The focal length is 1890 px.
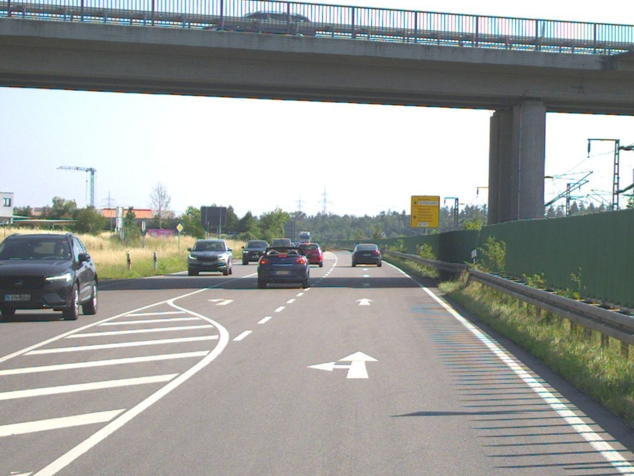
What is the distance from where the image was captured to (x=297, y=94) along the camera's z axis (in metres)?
76.8

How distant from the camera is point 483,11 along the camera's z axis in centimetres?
6499

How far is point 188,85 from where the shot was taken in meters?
75.0

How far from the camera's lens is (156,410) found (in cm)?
1671

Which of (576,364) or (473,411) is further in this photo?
(576,364)

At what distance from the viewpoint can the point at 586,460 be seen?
13048mm

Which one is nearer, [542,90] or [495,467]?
[495,467]

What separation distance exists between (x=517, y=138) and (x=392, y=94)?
548cm

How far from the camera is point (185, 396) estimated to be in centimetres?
1808

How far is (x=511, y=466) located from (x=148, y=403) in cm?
534

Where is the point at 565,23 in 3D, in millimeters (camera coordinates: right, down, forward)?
(8815, -7567, 66913)

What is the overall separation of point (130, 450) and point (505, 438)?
2.89 meters

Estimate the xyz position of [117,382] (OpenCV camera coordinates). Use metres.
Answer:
(-2.04, 1.47, 19.48)

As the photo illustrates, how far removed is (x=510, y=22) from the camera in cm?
6509

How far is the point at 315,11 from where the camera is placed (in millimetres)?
62618

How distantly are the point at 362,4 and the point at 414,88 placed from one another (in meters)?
5.17

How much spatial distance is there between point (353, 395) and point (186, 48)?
147 ft

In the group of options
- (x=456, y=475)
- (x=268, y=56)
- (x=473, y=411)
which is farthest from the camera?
(x=268, y=56)

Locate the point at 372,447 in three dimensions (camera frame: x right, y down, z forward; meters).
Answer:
(0.40, 1.52, 13.78)

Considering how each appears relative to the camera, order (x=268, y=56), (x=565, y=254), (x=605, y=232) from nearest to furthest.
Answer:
(x=605, y=232)
(x=565, y=254)
(x=268, y=56)

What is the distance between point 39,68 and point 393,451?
49403 millimetres

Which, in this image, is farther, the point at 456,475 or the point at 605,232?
the point at 605,232

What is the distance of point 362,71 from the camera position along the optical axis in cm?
6521
